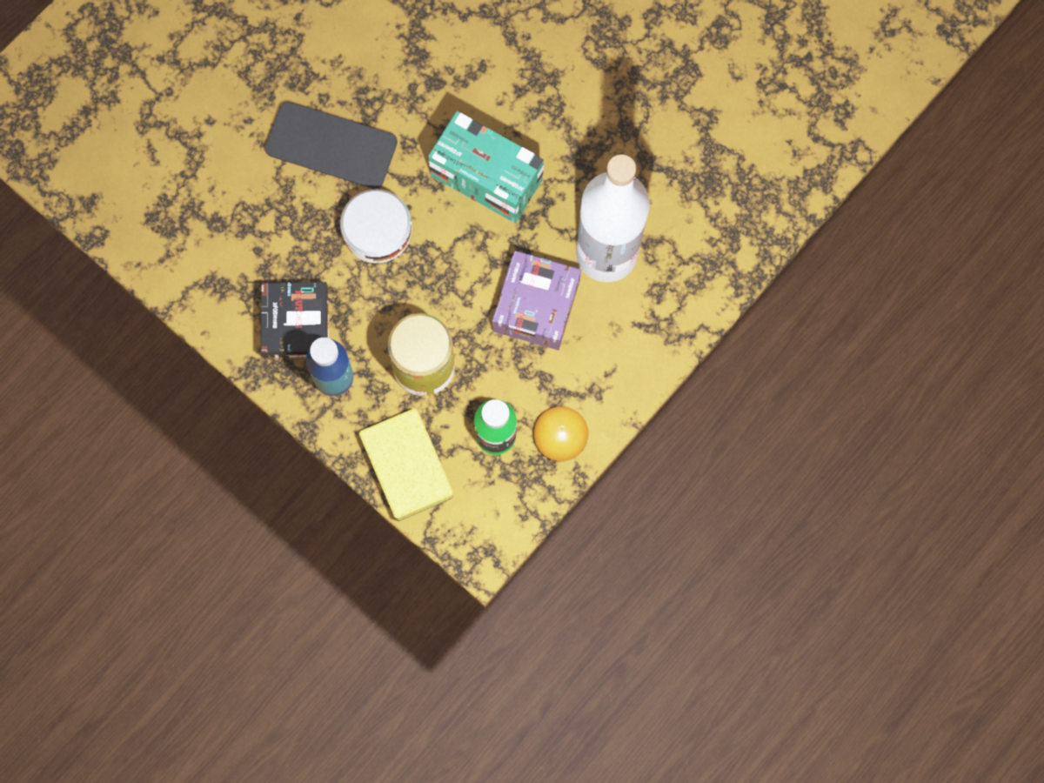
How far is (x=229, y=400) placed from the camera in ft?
9.633

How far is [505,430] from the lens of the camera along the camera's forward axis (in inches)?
85.35

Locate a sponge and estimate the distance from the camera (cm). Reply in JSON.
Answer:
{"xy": [406, 465], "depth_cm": 222.8}

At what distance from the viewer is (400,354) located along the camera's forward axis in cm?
217.5

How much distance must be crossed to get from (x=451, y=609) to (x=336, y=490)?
25.5 cm

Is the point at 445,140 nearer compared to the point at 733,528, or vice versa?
the point at 445,140

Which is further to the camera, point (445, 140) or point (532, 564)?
point (532, 564)

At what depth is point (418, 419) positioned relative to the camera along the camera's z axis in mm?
2240

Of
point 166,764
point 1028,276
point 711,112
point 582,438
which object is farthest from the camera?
point 1028,276

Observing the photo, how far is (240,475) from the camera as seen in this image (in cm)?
291.0

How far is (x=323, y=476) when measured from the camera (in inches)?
114.59

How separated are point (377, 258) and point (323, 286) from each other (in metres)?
0.074

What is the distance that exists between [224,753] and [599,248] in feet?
3.548

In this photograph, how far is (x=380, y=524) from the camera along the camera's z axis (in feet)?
9.497

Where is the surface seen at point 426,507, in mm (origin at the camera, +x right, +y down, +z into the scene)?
(-112, 137, 2232)

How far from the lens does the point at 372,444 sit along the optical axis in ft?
7.326

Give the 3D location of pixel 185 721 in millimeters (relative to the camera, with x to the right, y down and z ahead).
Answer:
(-500, 491, 2825)

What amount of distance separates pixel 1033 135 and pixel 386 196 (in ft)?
4.102
